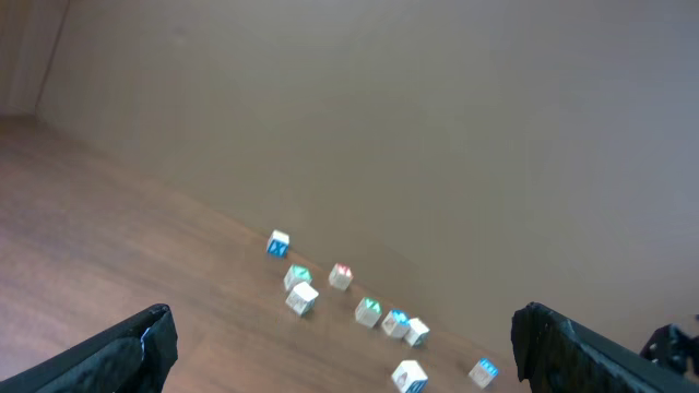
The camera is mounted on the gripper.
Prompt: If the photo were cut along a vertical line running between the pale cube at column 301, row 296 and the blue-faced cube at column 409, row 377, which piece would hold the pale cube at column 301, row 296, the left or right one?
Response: left

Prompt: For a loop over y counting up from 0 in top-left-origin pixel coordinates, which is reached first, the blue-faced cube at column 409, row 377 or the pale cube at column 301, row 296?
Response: the pale cube

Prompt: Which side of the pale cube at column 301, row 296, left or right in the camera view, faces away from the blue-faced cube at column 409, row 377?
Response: left

